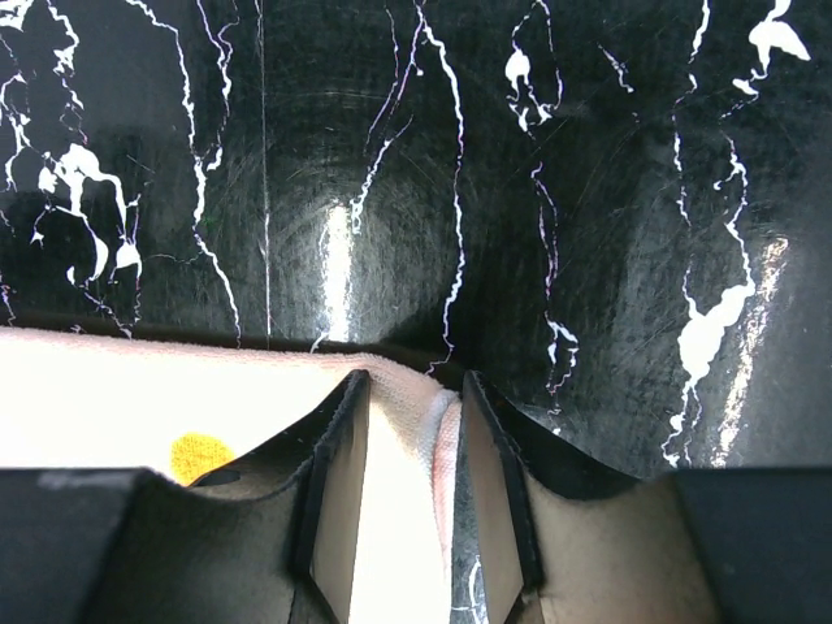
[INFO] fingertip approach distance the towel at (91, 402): 0.5 inches
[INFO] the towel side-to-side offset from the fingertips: left by 4.5 inches
